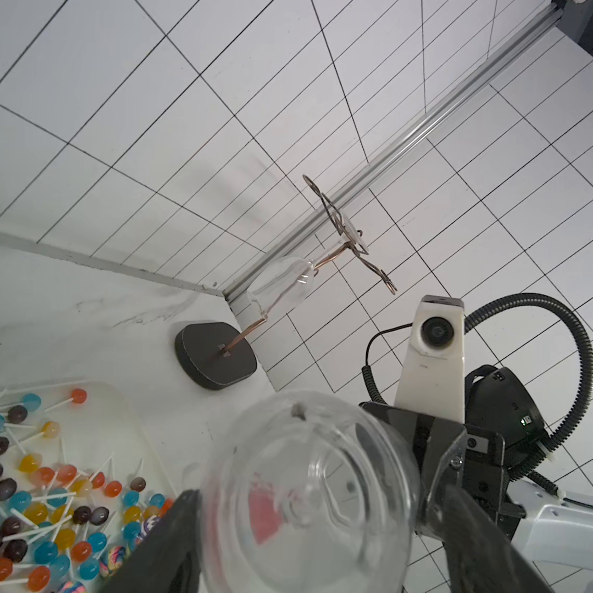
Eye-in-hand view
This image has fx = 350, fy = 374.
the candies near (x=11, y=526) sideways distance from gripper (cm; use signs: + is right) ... -22.5
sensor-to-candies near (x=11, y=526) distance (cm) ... 25.6
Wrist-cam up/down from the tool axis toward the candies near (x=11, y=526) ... down
